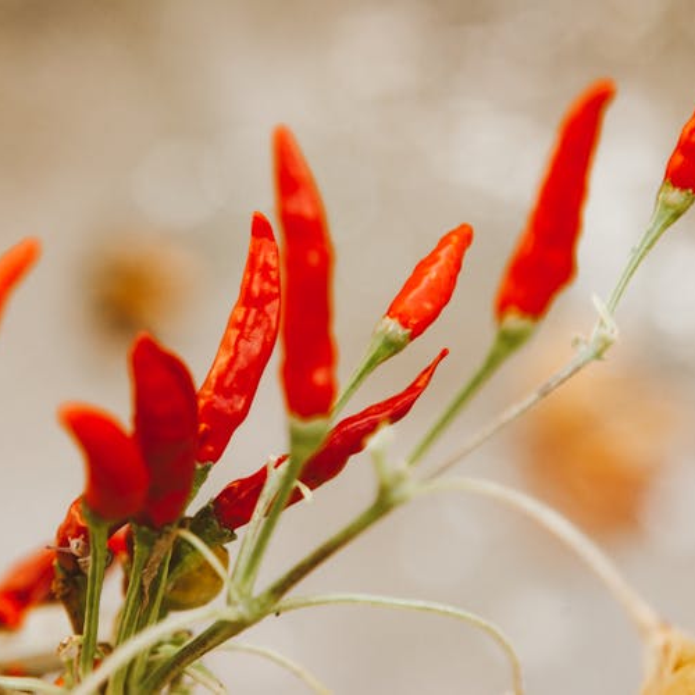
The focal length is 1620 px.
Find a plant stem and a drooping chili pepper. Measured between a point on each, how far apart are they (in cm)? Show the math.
Plant stem: pixel (565, 537), depth ≈ 20.2 cm
Drooping chili pepper: pixel (303, 284), depth ≈ 21.3 cm
Difference in the image plane ≈ 4.5 cm
Depth difference = 21.3 - 20.2 = 1.1 cm
Distance = √(difference in the image plane² + depth difference²) = √(4.5² + 1.1²) = 4.6 cm
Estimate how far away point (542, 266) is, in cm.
21.4
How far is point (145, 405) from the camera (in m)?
0.23
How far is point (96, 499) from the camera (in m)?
0.22
